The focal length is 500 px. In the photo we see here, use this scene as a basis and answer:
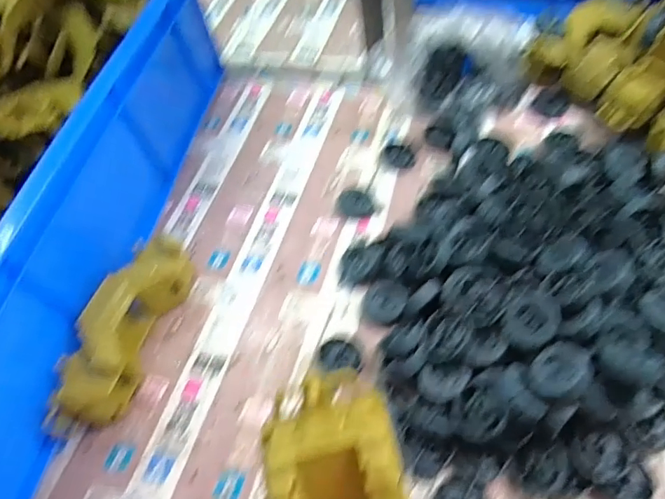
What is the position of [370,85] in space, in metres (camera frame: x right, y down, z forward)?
(0.048, -0.206, 0.624)

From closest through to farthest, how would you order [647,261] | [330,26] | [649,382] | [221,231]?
1. [649,382]
2. [647,261]
3. [221,231]
4. [330,26]

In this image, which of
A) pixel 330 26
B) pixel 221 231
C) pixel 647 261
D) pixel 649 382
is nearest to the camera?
pixel 649 382

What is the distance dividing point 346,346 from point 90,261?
0.812 ft

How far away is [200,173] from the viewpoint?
0.590 meters

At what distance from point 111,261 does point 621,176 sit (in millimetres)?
501

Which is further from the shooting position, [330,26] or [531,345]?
[330,26]

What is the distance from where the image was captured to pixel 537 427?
0.343m

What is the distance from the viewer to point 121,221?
50.7 cm

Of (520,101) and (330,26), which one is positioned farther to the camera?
(330,26)

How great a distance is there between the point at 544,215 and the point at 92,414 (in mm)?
402

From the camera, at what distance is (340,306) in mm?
454

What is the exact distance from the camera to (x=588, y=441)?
1.122 ft

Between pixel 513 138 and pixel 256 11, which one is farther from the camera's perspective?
pixel 256 11

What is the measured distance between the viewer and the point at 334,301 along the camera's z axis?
1.505 ft

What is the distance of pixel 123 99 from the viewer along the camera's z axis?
491 mm

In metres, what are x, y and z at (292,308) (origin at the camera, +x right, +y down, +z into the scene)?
(-0.036, 0.054, 0.463)

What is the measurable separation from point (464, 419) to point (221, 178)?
1.230 ft

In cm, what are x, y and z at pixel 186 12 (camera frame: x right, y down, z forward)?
(-16.9, -27.6, 60.0)

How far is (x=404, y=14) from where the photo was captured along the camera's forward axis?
537mm

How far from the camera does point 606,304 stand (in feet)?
1.186

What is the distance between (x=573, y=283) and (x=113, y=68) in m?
0.442

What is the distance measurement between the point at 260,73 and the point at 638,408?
0.578 metres
